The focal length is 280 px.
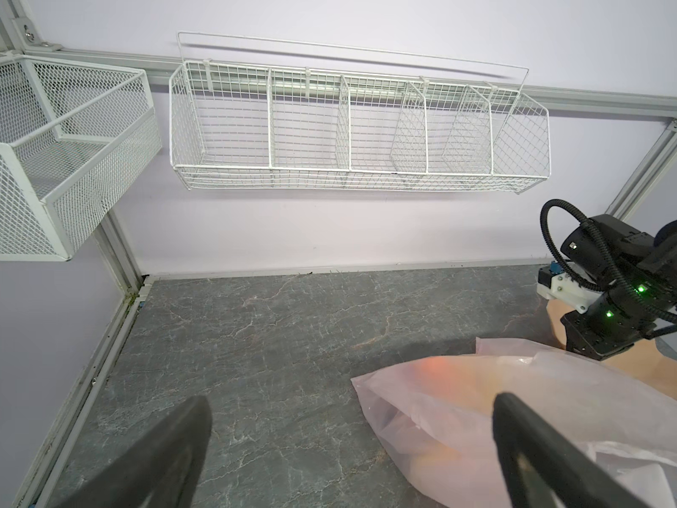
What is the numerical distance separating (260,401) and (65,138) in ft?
1.549

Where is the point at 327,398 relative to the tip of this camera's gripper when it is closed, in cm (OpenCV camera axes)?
(-1.9, 16.8, 36.7)

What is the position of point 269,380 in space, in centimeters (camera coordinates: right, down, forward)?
(-11.4, 19.6, 47.7)

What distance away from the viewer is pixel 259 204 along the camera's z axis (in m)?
0.581

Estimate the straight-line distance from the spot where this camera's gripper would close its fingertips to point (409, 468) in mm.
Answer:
377

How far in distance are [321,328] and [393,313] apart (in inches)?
6.12

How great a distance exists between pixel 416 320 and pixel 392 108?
0.389m

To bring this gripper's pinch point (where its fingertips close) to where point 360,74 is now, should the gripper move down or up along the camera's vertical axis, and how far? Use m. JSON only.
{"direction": "up", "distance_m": 0.316}

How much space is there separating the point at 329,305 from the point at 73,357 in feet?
1.441

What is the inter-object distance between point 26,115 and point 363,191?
1.694 feet

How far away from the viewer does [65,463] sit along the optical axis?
1.236ft

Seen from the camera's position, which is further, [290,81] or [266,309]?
[266,309]

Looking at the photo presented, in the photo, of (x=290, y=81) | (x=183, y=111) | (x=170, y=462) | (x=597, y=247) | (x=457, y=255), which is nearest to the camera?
(x=170, y=462)

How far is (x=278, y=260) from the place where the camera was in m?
0.668

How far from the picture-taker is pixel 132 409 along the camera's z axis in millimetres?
429

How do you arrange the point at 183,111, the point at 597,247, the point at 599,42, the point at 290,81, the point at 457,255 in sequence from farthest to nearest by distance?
1. the point at 457,255
2. the point at 599,42
3. the point at 290,81
4. the point at 183,111
5. the point at 597,247

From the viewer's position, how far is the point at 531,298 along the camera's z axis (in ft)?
2.198

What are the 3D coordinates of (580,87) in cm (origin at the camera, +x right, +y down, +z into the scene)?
(45.8, -29.5, 52.7)

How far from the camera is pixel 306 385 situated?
476 mm

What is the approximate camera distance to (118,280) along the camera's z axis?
580mm

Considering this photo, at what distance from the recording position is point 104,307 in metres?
0.546

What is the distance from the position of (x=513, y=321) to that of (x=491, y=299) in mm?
63

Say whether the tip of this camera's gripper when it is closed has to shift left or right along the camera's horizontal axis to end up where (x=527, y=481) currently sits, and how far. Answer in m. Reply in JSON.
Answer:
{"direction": "right", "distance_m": 0.049}

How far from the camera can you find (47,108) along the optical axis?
399 mm

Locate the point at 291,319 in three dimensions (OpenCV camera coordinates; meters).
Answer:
(-0.092, 0.122, 0.570)

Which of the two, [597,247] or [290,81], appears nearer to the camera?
[597,247]
